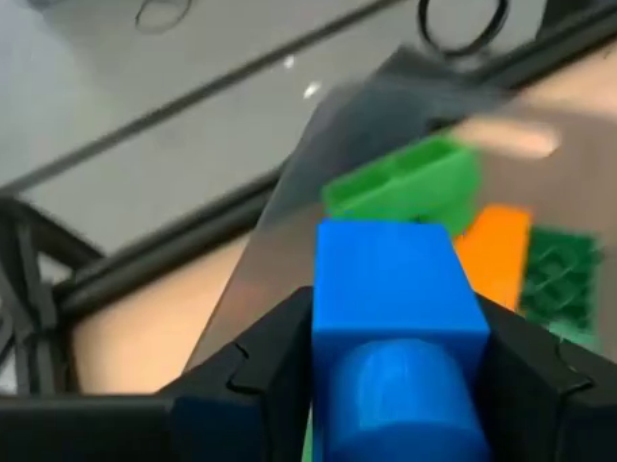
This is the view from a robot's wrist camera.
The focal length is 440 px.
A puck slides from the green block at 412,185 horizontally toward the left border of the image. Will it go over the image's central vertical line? Yes.
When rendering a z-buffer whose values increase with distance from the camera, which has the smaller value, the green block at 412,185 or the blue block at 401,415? The blue block.
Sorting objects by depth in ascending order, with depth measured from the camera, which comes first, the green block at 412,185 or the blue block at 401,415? The blue block.
